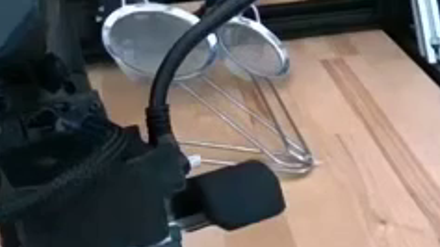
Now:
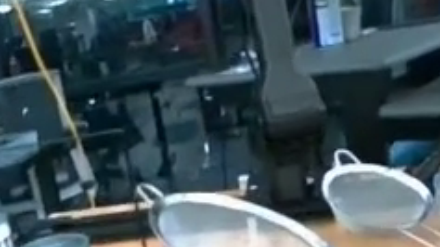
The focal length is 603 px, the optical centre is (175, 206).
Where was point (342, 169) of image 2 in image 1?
[127, 10]
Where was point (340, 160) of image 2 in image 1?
out of view
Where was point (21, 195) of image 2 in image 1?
out of view
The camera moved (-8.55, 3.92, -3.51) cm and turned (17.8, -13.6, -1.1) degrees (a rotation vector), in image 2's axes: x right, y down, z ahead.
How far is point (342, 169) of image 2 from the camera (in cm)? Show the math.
Match in image 1: (127, 10)
Lens distortion: small
Without the rotation = (127, 10) rotated by (-17.8, 13.6, 1.1) degrees = (273, 204)
Parallax in x = 273 - 342 = -69 px
Pixels from centre = 273 - 175 = 98 px
Depth = (focal length · move right - pixels from centre · move ahead) / parallax = (603 · (-8.55) - 98 · (-3.51)) / (-69) = (-5155.65 - (-343.98)) / (-69) = -4811.67 / (-69) = 69.7 cm
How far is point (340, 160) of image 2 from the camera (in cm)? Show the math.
Match in image 1: out of view, so can't triangulate
Depth by eye ≈ 72.1 cm
